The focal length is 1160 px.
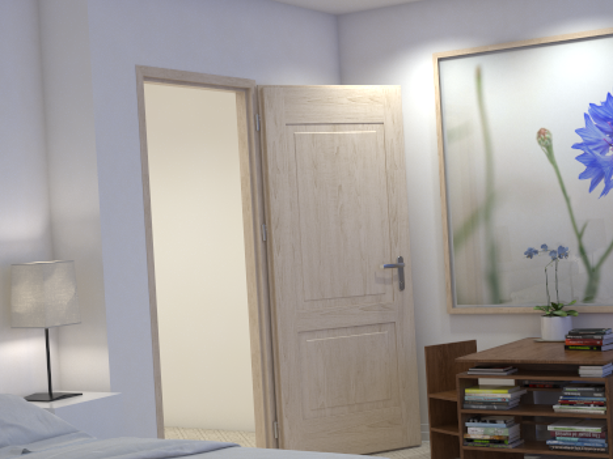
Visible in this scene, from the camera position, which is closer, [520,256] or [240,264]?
[520,256]

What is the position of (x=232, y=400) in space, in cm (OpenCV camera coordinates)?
(-47, 109, 736)

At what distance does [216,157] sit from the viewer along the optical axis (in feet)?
24.1

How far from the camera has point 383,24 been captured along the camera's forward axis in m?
6.67

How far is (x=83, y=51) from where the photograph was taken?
16.8 ft

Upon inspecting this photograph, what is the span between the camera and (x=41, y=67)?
5.25m

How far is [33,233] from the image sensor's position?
5.16 metres

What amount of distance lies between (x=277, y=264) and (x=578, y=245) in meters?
1.58

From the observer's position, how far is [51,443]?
14.4 ft

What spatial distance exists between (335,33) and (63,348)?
2.64 metres

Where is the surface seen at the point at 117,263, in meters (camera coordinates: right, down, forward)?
(-0.84, 0.15, 5.16)

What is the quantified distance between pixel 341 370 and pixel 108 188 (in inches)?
71.1

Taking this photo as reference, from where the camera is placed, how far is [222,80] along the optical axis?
5.87m

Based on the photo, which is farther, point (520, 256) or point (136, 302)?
point (520, 256)

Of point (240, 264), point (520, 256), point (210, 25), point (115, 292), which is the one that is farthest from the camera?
point (240, 264)

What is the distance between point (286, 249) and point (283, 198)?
0.27 metres

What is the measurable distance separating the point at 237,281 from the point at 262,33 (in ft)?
5.84

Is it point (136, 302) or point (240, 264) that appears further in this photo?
point (240, 264)

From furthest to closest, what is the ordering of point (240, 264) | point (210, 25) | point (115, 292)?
1. point (240, 264)
2. point (210, 25)
3. point (115, 292)

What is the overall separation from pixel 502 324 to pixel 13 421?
2.95 metres

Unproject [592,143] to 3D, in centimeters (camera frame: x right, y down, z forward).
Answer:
(149, -45, 601)

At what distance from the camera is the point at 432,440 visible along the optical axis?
6.02 metres

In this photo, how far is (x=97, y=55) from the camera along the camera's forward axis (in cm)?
512
